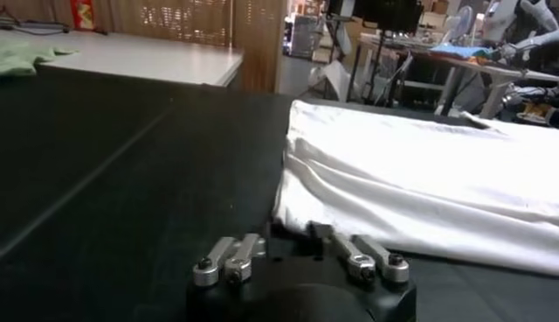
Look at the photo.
more remote of the point at (428, 270) and the point at (35, 241) = point at (428, 270)
direct distance the point at (60, 66)–the point at (521, 283) (millimeters) = 796
depth reading for the point at (455, 239) (millimeters) = 256
depth to the point at (113, 41) (millimeters) = 907
